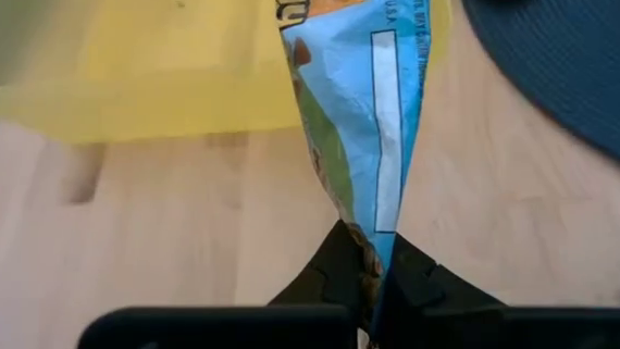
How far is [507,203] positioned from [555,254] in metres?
0.03

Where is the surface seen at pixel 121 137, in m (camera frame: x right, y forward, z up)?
(-0.119, 0.227, 0.023)

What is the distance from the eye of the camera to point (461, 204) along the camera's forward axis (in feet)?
0.60

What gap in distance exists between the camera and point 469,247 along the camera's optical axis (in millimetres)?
173

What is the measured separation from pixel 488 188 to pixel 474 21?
118mm

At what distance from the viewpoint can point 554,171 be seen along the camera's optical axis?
181 millimetres

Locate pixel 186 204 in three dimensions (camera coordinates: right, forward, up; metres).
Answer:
(-0.071, 0.206, -0.018)

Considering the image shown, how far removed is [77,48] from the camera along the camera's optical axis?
0.26 m

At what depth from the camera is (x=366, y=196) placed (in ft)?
0.25

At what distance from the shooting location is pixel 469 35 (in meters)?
0.22

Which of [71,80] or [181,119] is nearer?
[181,119]

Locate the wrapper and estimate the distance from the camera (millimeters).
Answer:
(356, 96), 75 millimeters

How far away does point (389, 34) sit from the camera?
0.07 metres

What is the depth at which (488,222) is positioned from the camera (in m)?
0.18

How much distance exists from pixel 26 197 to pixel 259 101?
0.16 metres

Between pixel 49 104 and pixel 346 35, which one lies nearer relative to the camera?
pixel 346 35

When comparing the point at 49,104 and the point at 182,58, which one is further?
the point at 182,58
